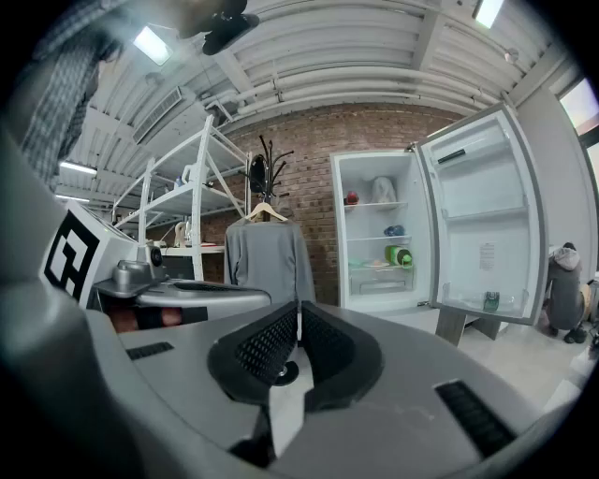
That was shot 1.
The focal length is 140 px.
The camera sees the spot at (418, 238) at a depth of 623 millimetres.
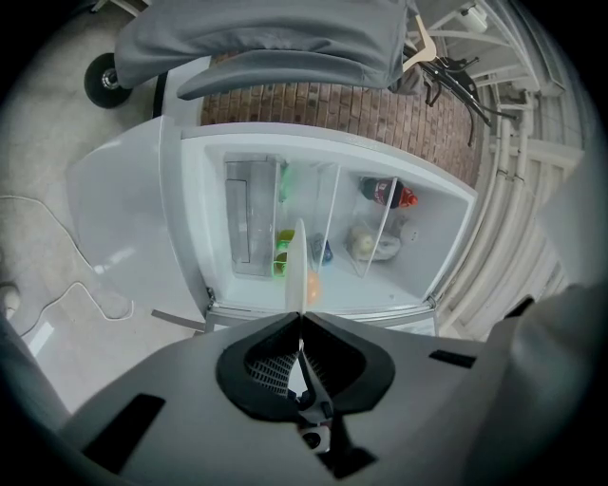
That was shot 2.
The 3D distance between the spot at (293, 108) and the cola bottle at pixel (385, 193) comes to 649 millimetres.
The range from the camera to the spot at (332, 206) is 408 millimetres.
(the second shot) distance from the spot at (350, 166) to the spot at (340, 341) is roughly 491 millimetres
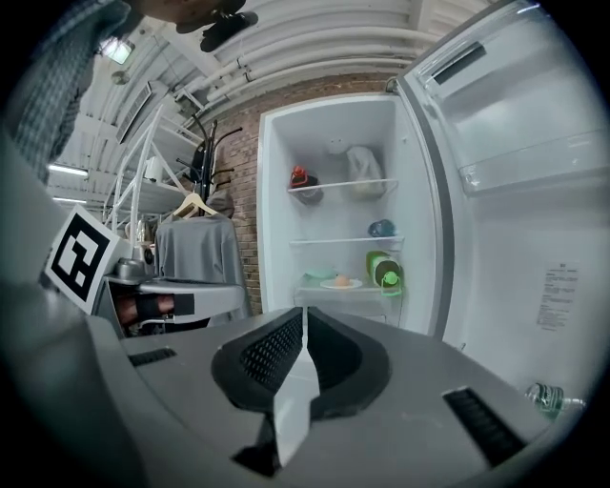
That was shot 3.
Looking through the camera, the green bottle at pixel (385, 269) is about 415 millimetres away.
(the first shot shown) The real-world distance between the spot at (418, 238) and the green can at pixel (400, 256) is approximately 143 millimetres.
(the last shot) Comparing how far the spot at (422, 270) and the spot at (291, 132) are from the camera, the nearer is the spot at (422, 270).
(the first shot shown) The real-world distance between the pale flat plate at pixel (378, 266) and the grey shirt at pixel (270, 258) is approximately 596 millimetres.
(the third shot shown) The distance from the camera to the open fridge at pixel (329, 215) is 752 millimetres.
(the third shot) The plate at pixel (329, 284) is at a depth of 496 millimetres.
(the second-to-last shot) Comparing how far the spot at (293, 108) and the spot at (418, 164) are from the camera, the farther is the spot at (293, 108).
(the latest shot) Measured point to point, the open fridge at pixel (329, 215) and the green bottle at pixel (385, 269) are 423 millimetres apart.
